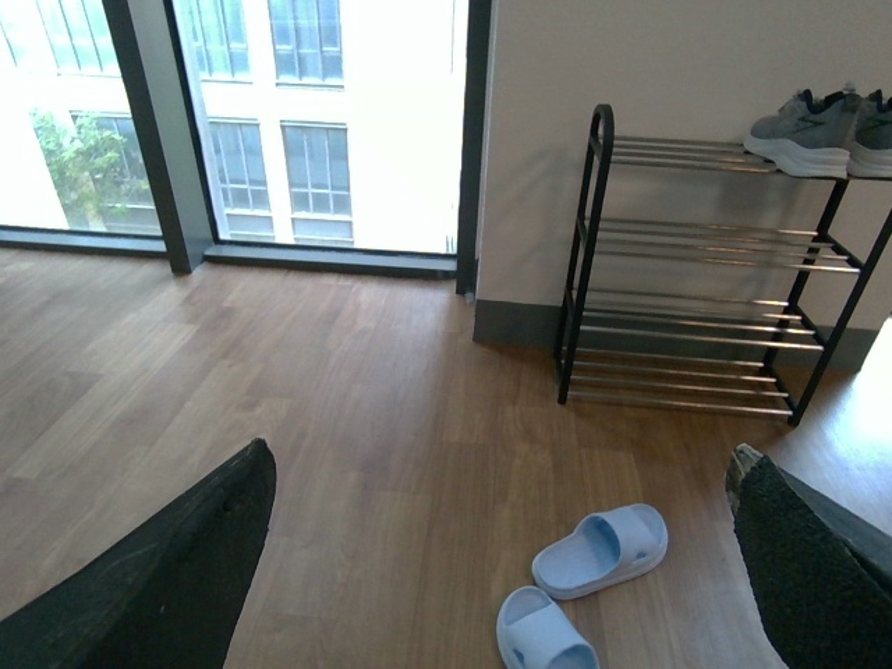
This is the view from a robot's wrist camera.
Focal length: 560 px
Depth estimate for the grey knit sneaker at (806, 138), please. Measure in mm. 815mm
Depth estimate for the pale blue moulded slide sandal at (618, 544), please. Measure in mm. 749mm
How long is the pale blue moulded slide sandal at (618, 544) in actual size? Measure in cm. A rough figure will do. 20cm
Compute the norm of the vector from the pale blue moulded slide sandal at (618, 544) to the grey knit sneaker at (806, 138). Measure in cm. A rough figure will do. 65cm
